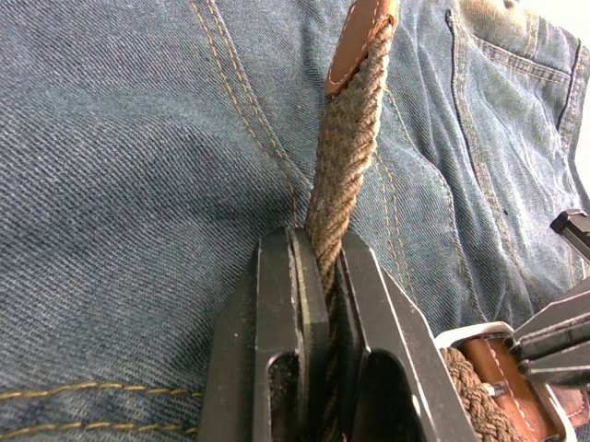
> buckle visible?
yes
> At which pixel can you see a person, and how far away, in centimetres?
There isn't a person in this view.
